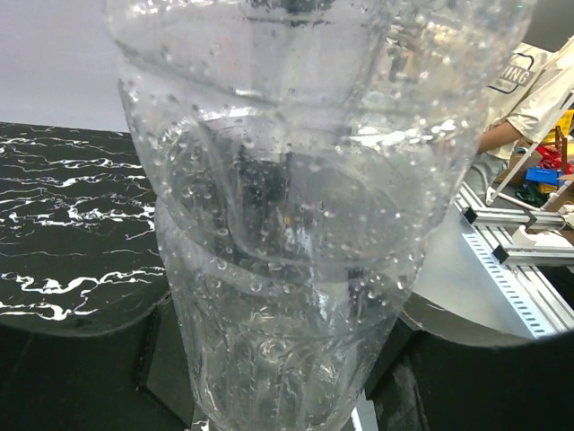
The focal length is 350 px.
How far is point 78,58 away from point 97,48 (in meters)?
0.043

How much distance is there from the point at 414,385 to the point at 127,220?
567 mm

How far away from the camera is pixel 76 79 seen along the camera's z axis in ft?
2.291

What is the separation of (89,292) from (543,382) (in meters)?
0.513

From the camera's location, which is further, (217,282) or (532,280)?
(532,280)

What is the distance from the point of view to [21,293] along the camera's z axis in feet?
1.429

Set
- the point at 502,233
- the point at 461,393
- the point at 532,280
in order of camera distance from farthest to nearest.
1. the point at 502,233
2. the point at 532,280
3. the point at 461,393

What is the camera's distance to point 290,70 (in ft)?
0.257

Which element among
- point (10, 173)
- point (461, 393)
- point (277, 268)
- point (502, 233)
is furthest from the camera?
point (502, 233)

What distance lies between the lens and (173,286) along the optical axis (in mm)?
97

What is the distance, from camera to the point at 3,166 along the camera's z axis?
592mm

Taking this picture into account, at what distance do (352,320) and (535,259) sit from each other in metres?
0.759

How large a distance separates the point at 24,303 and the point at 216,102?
0.483 metres

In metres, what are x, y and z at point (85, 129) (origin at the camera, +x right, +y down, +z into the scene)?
(-0.422, -0.185, 0.722)

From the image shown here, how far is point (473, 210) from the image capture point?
2.468 ft

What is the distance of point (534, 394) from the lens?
0.042m

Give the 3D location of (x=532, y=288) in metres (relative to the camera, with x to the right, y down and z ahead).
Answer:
(0.451, 0.129, 0.639)

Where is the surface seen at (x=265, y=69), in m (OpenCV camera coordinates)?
(-0.005, -0.034, 0.079)

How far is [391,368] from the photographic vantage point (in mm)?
86

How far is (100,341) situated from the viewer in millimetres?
60

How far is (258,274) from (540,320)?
2.226 ft

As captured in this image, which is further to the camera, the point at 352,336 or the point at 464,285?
the point at 464,285

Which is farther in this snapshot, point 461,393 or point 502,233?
point 502,233
